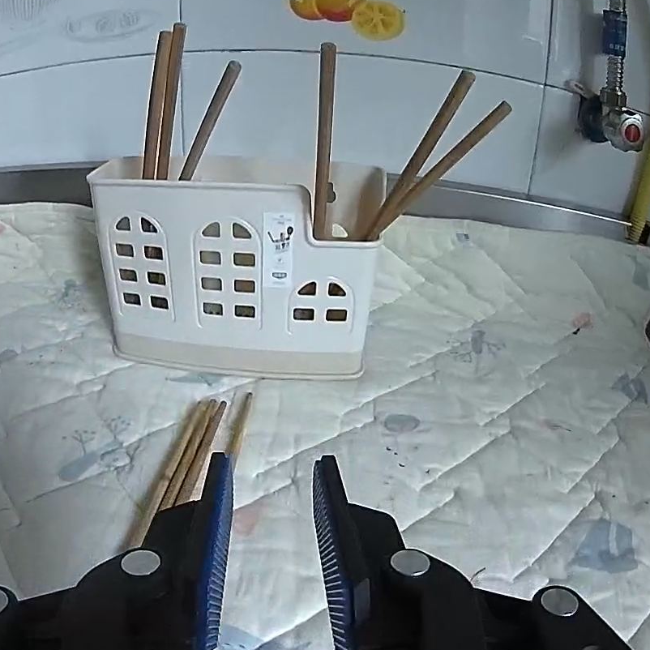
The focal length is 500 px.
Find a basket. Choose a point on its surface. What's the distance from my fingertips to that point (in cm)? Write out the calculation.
Where the fingertips would meet: pixel (270, 482), depth: about 12.9 cm
Basket: pixel (220, 278), depth: about 32.4 cm
Ahead = object depth - fingertip depth = 32.4 - 12.9 = 19.5 cm
Right of the fingertips: about -3.1 cm
Down from the fingertips: about -8.0 cm
Distance = sqrt(ahead^2 + right^2 + down^2) = sqrt(19.5^2 + (-3.1)^2 + (-8.0)^2) = 21.3 cm
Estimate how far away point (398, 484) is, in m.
0.276
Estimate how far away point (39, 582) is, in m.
0.216
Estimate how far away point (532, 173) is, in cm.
40.0
